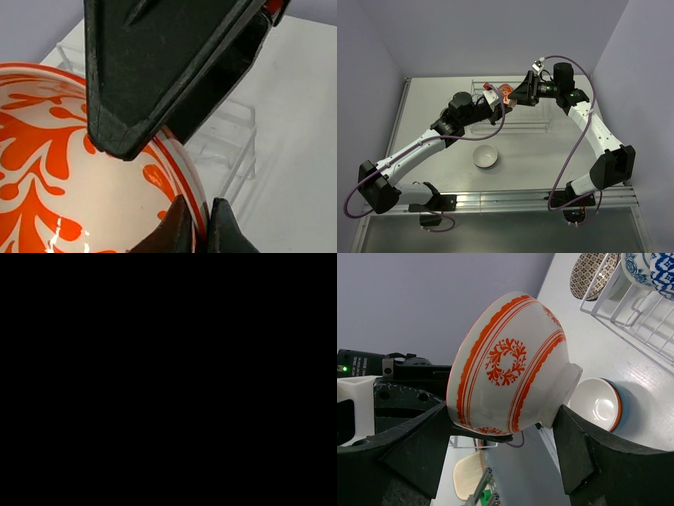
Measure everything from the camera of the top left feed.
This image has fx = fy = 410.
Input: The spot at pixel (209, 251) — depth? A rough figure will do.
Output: about 9 centimetres
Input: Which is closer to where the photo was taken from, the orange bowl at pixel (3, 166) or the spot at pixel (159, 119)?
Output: the spot at pixel (159, 119)
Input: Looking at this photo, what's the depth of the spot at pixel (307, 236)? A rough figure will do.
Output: about 45 centimetres
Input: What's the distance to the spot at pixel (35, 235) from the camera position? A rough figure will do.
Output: about 18 centimetres
